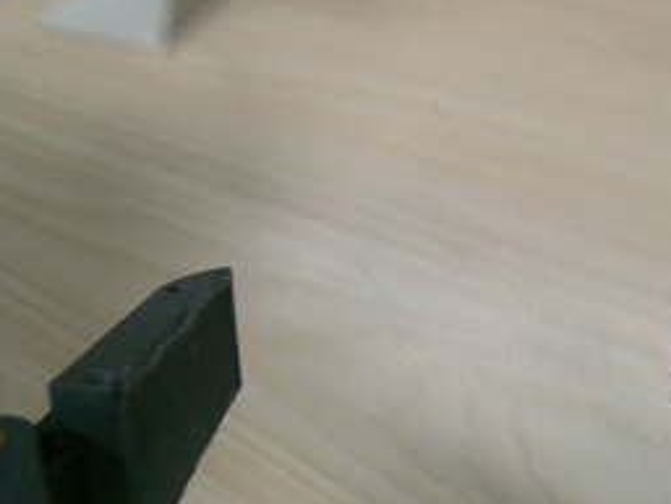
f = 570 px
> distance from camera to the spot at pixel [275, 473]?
14.3 centimetres.
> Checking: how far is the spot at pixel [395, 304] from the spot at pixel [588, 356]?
5.5 centimetres.
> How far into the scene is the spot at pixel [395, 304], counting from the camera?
16.5 centimetres.
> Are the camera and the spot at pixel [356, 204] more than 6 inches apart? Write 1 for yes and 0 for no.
1
